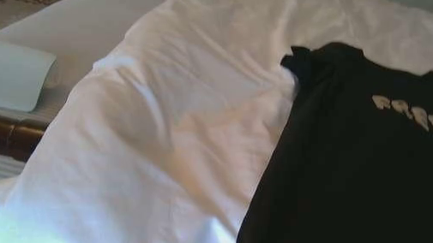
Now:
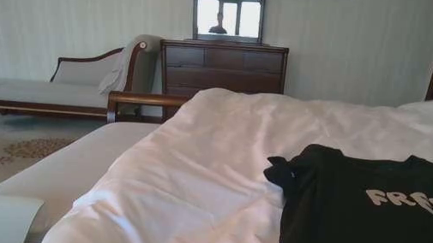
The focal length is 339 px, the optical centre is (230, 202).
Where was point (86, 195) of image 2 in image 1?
[106, 58]
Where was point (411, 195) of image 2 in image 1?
[413, 109]
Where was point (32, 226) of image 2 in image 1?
[45, 81]
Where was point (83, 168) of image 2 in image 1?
[91, 26]
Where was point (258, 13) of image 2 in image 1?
out of view
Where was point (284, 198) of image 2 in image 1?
[295, 91]
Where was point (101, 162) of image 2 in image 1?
[110, 23]
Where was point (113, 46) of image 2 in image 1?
out of view
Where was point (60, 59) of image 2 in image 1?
out of view
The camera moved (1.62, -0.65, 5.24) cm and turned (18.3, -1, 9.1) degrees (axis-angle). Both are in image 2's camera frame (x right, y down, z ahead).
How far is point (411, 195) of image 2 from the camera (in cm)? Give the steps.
In image 1: (413, 109)
Lens distortion: small
Without the rotation = (413, 109) rotated by (-18.3, 1, -9.1) degrees = (404, 192)
Disparity in x = 404 − 411 = -7 px, too small to triangulate
Depth ≈ 56.9 cm
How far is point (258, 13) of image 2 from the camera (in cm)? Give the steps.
In image 1: out of view, so can't triangulate
Depth ≈ 326.5 cm
